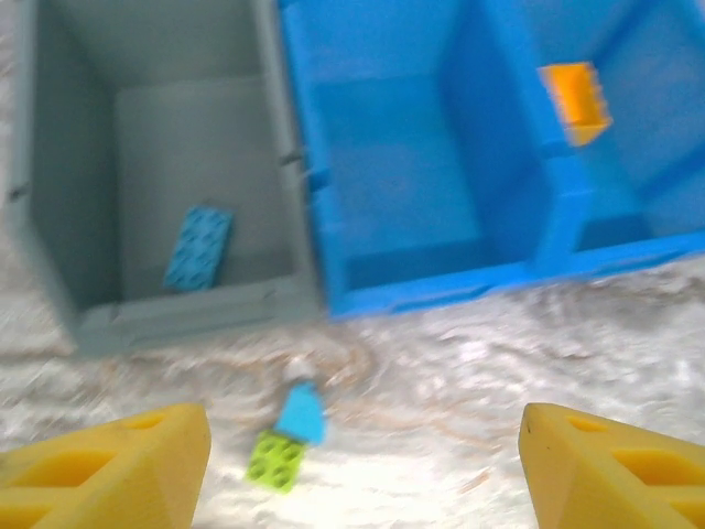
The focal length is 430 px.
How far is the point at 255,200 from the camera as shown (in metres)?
0.352

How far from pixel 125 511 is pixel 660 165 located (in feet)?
1.391

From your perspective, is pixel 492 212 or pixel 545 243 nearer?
pixel 545 243

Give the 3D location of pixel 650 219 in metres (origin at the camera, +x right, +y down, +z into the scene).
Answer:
(0.254, -0.039, 0.371)

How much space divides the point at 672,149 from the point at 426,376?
10.48 inches

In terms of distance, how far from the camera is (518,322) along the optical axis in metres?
0.341

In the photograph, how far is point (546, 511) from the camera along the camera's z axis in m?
0.081

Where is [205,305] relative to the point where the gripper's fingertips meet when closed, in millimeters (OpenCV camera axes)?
(-95, -10, 173)

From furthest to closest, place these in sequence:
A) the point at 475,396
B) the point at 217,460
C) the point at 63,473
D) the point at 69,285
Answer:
1. the point at 475,396
2. the point at 217,460
3. the point at 69,285
4. the point at 63,473

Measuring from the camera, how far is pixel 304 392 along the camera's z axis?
28.2 centimetres

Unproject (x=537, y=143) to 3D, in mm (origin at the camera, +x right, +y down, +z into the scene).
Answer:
(111, -75, 265)

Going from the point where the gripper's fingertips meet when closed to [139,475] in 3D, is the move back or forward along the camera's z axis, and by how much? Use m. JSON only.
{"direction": "back", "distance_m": 0.026}

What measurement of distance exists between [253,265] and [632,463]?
29.6cm

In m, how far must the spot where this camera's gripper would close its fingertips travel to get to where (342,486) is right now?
0.233

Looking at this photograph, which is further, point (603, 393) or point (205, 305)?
point (603, 393)

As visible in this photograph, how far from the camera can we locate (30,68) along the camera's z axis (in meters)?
0.244

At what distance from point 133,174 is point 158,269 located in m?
0.086

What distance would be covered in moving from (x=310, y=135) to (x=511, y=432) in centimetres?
25.1

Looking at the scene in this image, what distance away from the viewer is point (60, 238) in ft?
0.793

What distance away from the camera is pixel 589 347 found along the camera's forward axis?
0.339m

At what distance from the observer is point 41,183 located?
233 mm

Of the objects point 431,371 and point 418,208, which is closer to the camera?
point 431,371

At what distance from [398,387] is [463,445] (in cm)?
6.1

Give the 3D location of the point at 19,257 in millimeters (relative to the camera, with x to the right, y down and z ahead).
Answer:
(-259, -6, 326)

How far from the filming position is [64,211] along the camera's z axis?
25.2 cm

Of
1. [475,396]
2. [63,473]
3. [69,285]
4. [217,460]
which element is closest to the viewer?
[63,473]

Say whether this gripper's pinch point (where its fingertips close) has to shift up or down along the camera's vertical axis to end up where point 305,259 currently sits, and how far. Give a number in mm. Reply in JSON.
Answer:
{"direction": "up", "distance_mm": 38}
